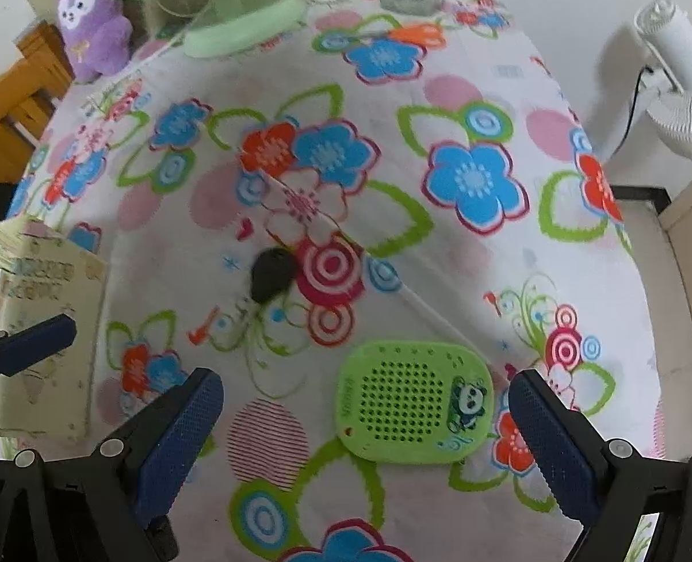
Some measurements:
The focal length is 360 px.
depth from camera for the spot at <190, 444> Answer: From where the picture was taken, the spot at <190, 444> is about 3.4 in away.
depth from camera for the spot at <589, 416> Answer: From where the picture was taken, the spot at <589, 416> is about 7.0 in away.
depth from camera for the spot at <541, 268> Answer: From where the picture was taken, the spot at <541, 268> is about 8.5 in away.
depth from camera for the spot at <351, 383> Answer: From where the picture was taken, the spot at <351, 383> is about 7.9 in away.
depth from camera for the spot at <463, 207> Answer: From where the picture was taken, the spot at <463, 207> is about 9.4 in away.
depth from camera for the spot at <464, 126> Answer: From where the picture was taken, the spot at <464, 126> is about 10.4 in away.
